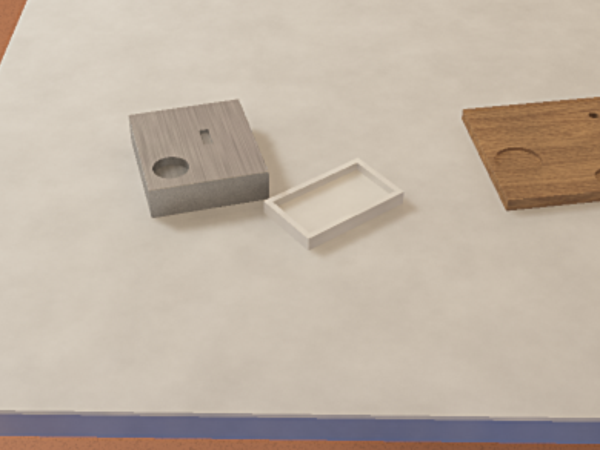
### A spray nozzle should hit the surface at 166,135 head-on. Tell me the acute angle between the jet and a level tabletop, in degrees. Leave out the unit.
90

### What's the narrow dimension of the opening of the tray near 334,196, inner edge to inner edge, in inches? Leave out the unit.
2.2

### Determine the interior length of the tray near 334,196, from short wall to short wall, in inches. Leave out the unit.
3.9

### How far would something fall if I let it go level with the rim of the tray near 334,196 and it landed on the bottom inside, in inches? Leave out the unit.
0.3

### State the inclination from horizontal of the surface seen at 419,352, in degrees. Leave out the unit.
0

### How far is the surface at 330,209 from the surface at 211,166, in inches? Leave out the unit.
4.6

